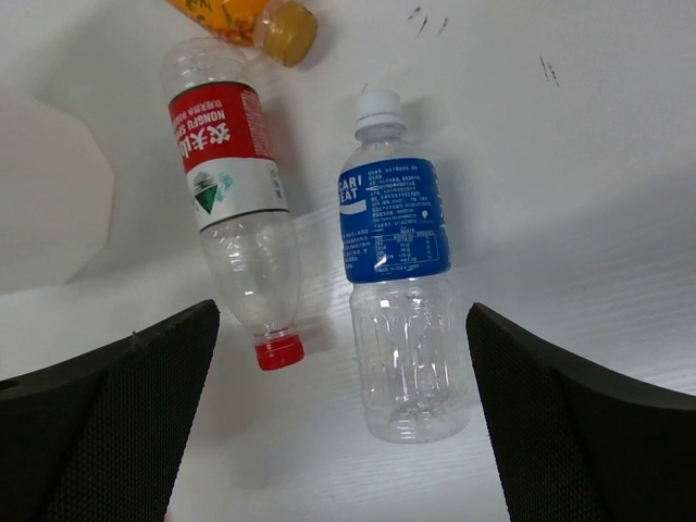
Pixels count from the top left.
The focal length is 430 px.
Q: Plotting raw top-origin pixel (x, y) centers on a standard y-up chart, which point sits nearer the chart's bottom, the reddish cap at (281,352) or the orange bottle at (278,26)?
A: the orange bottle
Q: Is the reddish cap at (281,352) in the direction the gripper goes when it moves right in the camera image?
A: no
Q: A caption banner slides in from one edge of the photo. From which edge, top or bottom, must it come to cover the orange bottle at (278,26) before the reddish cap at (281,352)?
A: top
